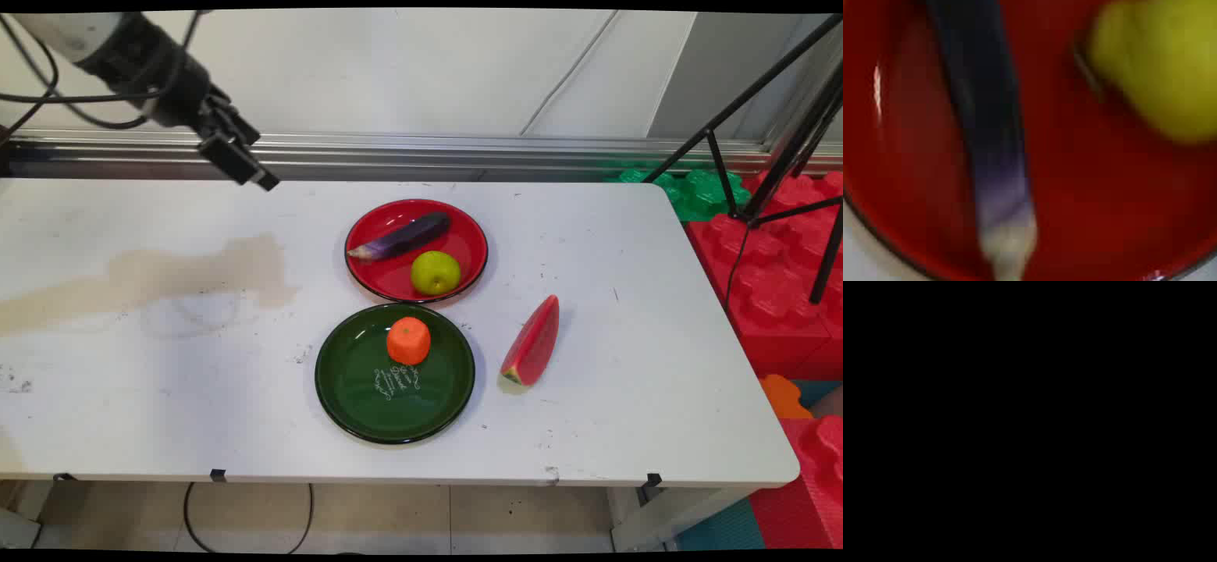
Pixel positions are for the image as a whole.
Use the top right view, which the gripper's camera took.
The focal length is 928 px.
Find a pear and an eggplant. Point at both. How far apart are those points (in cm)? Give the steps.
Pear: pixel (1187, 51), depth ≈ 43.0 cm
Eggplant: pixel (979, 92), depth ≈ 46.8 cm
Offset across the image ≈ 9.5 cm
Depth offset = 46.8 - 43.0 = 3.8 cm
Straight-line distance = √(offset across the image² + depth offset²) = √(9.5² + 3.8²) = 10.2 cm
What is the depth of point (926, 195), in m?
0.493
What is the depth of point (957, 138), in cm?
49.9
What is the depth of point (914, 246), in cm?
45.8
